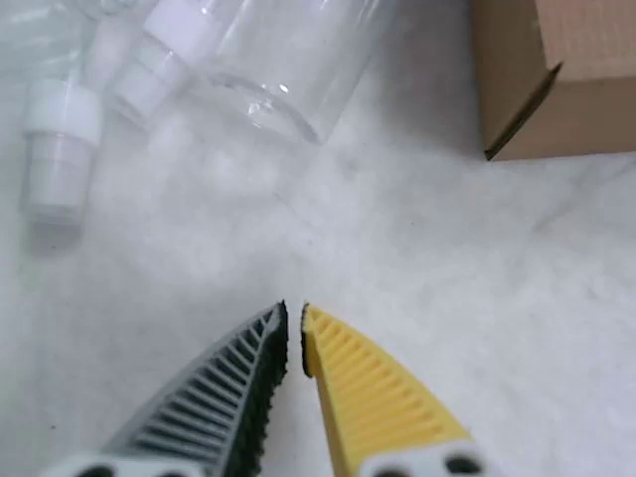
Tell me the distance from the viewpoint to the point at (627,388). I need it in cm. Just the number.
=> 15.5
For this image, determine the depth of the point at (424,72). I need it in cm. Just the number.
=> 18.1
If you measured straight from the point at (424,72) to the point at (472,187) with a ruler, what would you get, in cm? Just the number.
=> 5.1
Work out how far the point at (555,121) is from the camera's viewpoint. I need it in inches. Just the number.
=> 5.3
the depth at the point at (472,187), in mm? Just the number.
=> 172
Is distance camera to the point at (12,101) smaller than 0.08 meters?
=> No.
